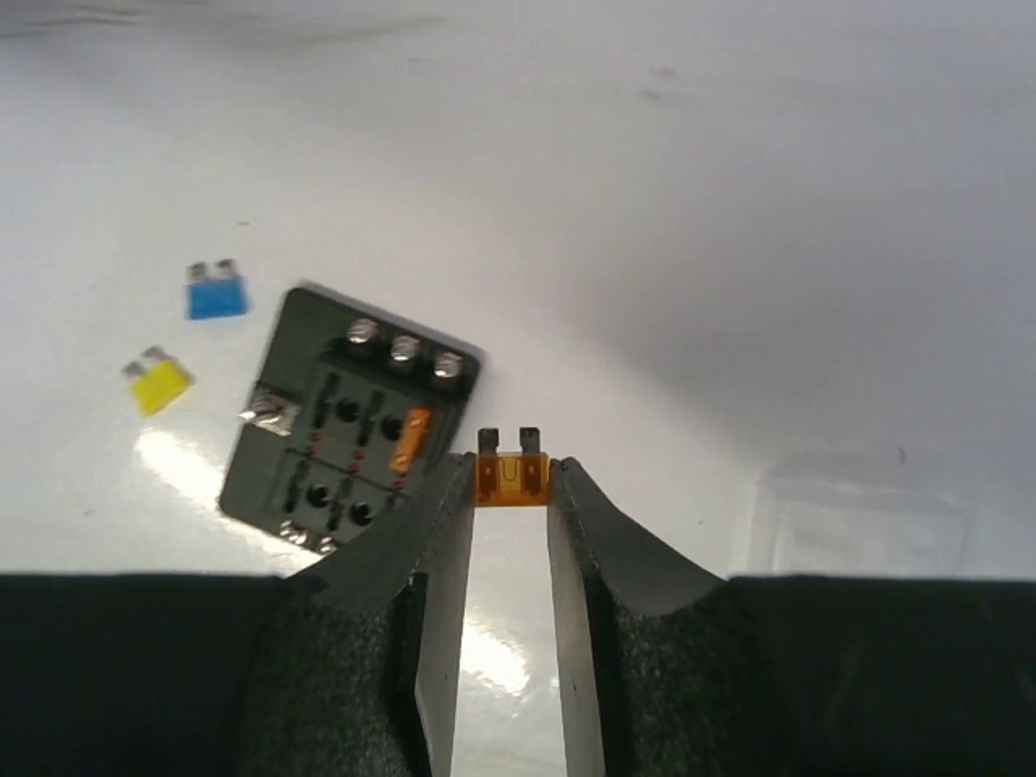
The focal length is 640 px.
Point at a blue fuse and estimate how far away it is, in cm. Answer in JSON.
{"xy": [214, 298], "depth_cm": 21.5}
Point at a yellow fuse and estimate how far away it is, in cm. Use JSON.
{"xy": [156, 379], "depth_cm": 22.1}
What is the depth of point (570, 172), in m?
0.202
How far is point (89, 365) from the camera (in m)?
0.224
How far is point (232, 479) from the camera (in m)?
0.222
